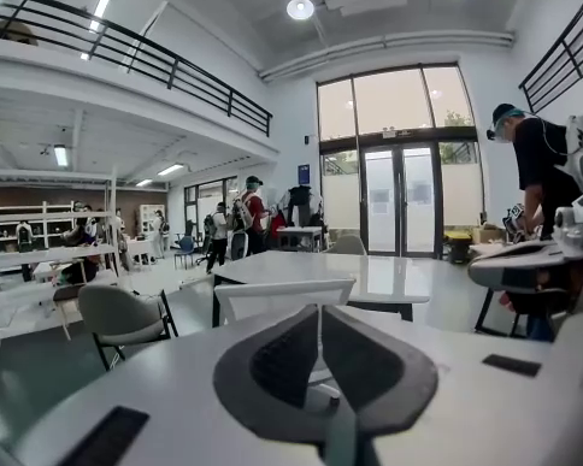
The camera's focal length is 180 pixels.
distance from the surface at column 367, row 265 to the table near column 354, row 270 (m)	0.12
the table near column 354, row 270 vs the surface at column 289, row 259 nearer camera	table near column 354, row 270
the surface at column 367, row 265 camera depth (m)	1.02
distance from camera to the surface at column 253, row 127 (m)	3.75
the surface at column 282, row 246 range from camera (m)	3.44
depth margin the surface at column 217, row 234 over the surface at column 202, row 95 (m)	1.41
the surface at column 343, row 69 camera depth (m)	3.23
